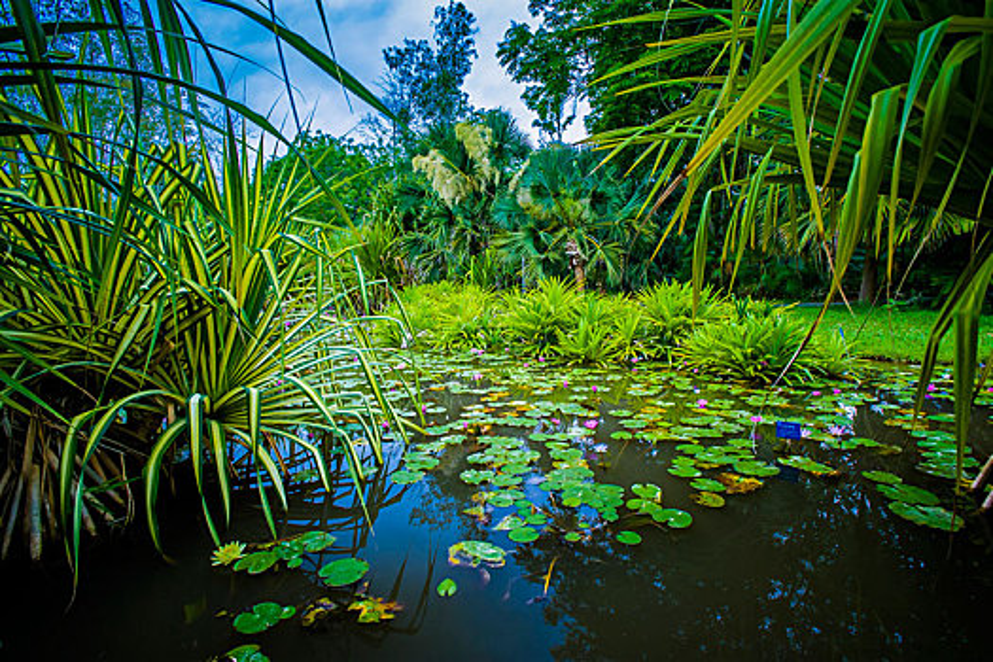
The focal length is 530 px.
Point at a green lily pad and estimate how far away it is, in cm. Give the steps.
Pixel: (927, 515)
Opposite edges: (889, 505), (963, 524)
Size in pixels = √((963 - 889)² + (524 - 505)²) = 76 px
Real size ≈ 28.5 cm
Distance = focal length × real size / size in pixels = 530 × 28.5 / 76 = 198.8 cm
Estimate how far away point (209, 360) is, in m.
2.044
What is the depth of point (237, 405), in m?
2.107
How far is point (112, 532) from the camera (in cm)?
192.4
